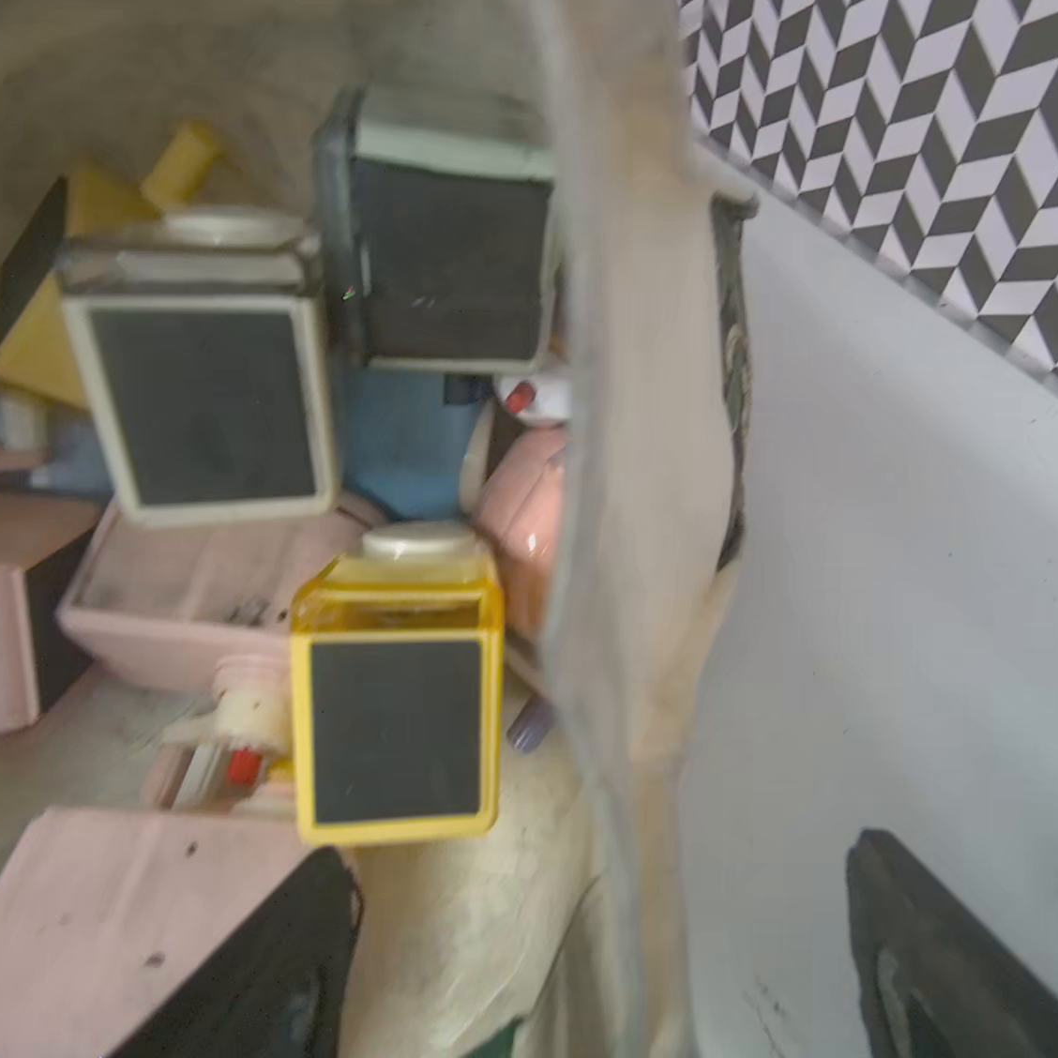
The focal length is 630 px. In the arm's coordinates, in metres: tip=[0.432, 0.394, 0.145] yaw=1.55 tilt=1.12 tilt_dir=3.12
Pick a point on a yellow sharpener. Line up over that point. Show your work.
Yellow sharpener: at (399, 712)
Going straight down, the gripper lands at: (535, 954)
Offset right in the image ~ -0.034 m
Offset up in the image ~ 0.034 m
Image right, in the arm's axes = (cos(yaw), sin(yaw)) = (cos(1.55), sin(1.55)) = (0.021, 1.000)
Image up, in the arm's axes = (-sin(yaw), cos(yaw)) = (-1.000, 0.021)
Move = offset right * image right + offset up * image up = -0.034 * (0.021, 1.000) + 0.034 * (-1.000, 0.021) = (-0.035, -0.033) m
Target = tip + move = (0.432, 0.394) + (-0.035, -0.033) = (0.397, 0.361) m
Distance to move = sqrt((-0.035)**2 + (-0.033)**2) = 0.048 m
Already lined up (within 0.02 m)? 0.048 >= 0.02, so no
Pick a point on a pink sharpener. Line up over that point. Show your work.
Pink sharpener: at (119, 908)
Going straight down, the gripper lands at: (535, 954)
Offset right in the image ~ -0.097 m
Offset up in the image ~ 0.001 m
Image right, in the arm's axes = (cos(yaw), sin(yaw)) = (cos(1.55), sin(1.55)) = (0.021, 1.000)
Image up, in the arm's axes = (-sin(yaw), cos(yaw)) = (-1.000, 0.021)
Move = offset right * image right + offset up * image up = -0.097 * (0.021, 1.000) + 0.001 * (-1.000, 0.021) = (-0.003, -0.097) m
Target = tip + move = (0.432, 0.394) + (-0.003, -0.097) = (0.429, 0.297) m
Distance to move = sqrt((-0.003)**2 + (-0.097)**2) = 0.097 m
Already lined up (within 0.02 m)? 0.097 >= 0.02, so no
